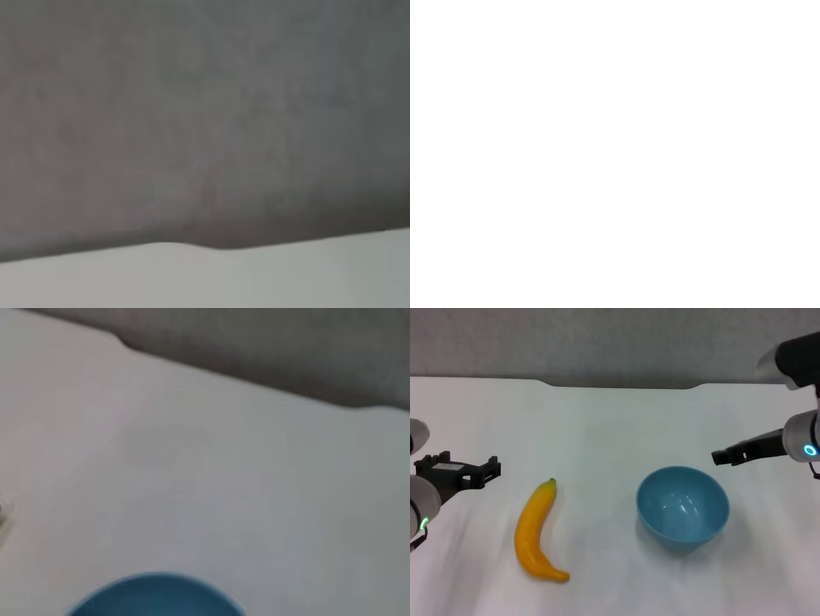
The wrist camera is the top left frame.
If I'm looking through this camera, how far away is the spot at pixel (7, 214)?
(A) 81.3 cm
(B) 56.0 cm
(B)

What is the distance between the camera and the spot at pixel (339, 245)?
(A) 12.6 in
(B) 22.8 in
(B)

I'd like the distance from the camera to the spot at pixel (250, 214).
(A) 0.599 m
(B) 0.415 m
(A)

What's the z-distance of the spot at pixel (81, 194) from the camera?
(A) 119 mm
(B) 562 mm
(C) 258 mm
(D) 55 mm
(B)

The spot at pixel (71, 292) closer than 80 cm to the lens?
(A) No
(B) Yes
(B)

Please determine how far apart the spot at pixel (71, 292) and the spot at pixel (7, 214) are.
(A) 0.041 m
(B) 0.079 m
(B)

